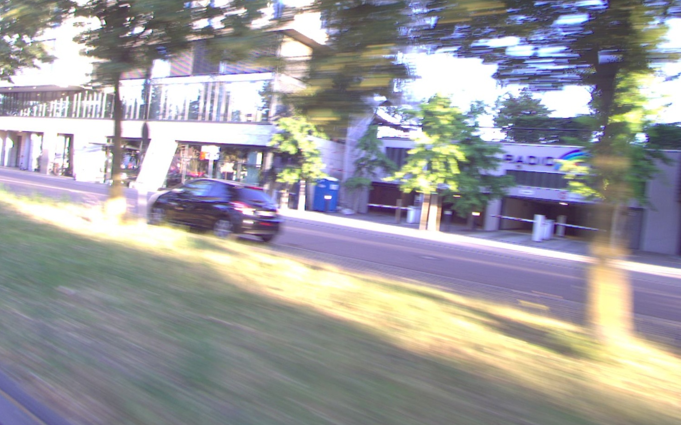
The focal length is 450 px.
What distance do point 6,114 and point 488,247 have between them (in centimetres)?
4827

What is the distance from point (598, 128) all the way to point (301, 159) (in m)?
22.5

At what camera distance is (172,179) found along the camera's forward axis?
40451mm

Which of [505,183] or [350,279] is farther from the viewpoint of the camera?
[505,183]

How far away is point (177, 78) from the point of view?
102 feet

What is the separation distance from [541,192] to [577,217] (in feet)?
97.9

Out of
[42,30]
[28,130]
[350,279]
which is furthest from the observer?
[28,130]

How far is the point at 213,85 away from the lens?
94.2 feet

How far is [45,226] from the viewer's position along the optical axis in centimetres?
1019

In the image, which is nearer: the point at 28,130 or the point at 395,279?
the point at 395,279

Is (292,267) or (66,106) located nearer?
(292,267)

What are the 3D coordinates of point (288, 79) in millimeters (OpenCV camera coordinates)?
(-671, -1692, 6025)

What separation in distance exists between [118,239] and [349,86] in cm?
607

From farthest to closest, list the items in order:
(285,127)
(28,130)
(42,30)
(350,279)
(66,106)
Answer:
(28,130) > (66,106) > (285,127) > (42,30) > (350,279)

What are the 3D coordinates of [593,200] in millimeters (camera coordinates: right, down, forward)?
(2832, -121, 4932)

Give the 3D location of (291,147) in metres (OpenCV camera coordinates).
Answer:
(-2.58, -3.33, 24.21)

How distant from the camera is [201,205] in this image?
1168 centimetres

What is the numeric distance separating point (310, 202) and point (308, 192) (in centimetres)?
68

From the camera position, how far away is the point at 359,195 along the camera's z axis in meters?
31.3

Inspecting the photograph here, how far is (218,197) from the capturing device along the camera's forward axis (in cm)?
1142

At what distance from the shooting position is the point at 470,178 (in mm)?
24975

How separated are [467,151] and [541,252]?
872 centimetres

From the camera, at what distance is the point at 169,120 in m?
31.5
